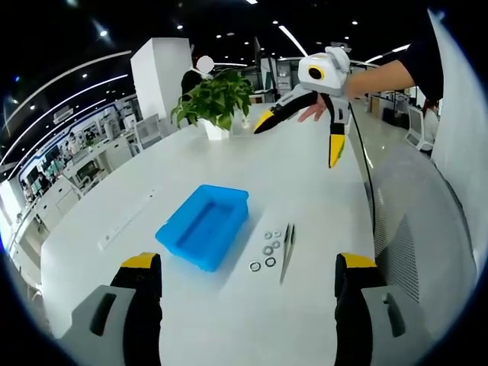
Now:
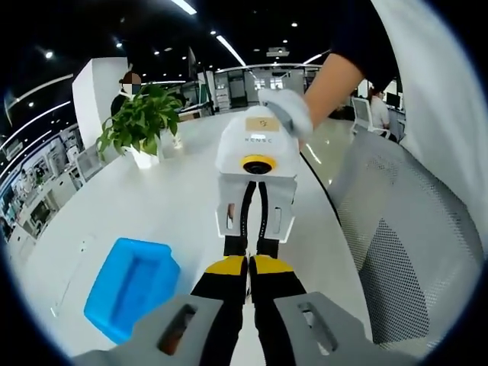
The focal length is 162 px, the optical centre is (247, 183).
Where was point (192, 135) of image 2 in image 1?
[257, 117]
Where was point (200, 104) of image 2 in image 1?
[264, 90]
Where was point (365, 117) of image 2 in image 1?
[418, 129]
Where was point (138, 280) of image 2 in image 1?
[209, 220]
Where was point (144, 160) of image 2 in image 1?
[216, 133]
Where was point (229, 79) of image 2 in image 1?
[292, 68]
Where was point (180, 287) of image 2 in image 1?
[246, 227]
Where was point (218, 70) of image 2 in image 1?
[280, 58]
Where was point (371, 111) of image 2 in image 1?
[424, 124]
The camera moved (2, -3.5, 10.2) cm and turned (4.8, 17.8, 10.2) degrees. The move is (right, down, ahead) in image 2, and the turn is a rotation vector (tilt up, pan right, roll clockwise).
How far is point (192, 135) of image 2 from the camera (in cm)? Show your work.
Match in image 1: (257, 117)
Lens distortion: small
Without the rotation = (257, 117) rotated by (-4.8, -17.8, -10.2) degrees = (196, 134)
Shift in x = 196 − 192 = 4 px, too small to triangulate
Estimated depth ≈ 95.0 cm
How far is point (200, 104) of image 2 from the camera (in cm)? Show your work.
Match in image 1: (264, 90)
Lens distortion: too large to triangulate
Estimated depth ≈ 171.5 cm
